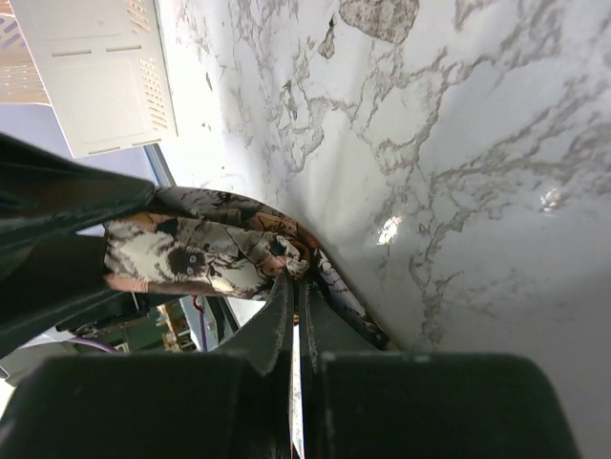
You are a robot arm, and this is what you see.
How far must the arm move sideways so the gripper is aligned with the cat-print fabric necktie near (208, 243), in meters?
It comes to 0.032 metres left.

